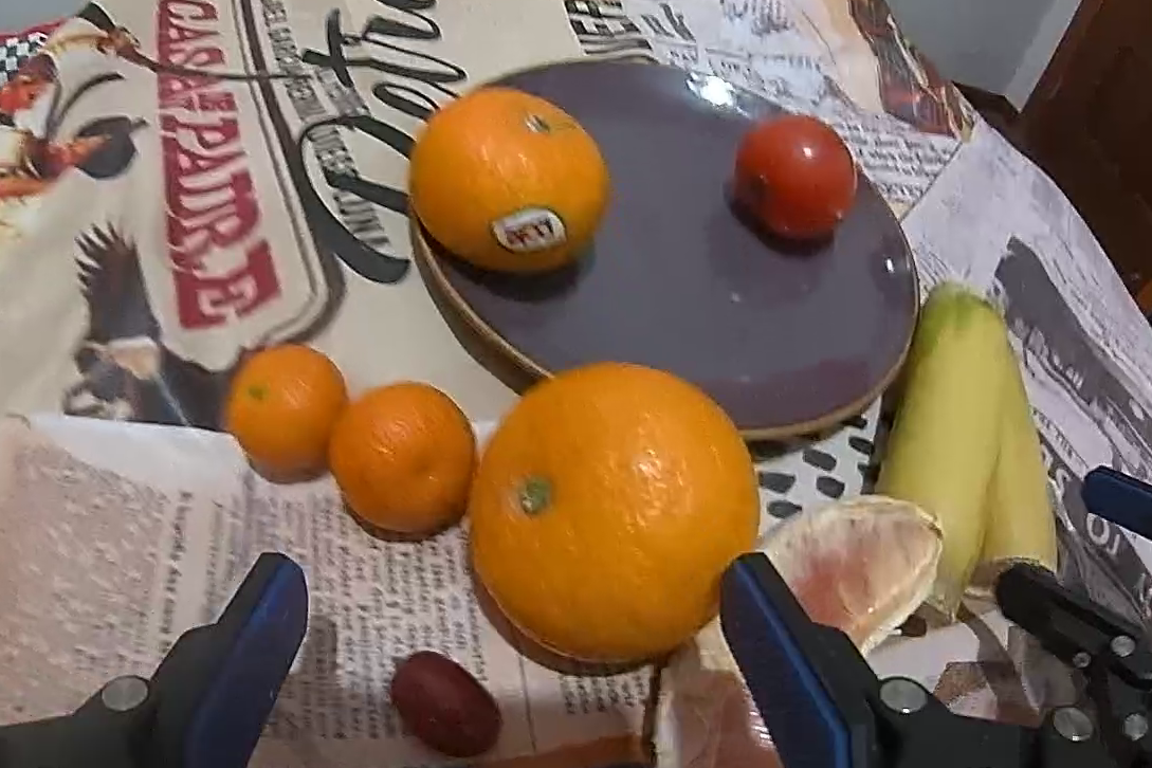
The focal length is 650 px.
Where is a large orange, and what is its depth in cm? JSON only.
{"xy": [617, 499], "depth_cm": 11.9}
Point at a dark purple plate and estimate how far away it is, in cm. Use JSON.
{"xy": [792, 336], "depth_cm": 21.2}
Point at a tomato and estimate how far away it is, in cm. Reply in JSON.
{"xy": [792, 179], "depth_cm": 21.2}
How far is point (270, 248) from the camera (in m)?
0.21
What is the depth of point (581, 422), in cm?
12.8
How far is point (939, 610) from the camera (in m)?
0.14
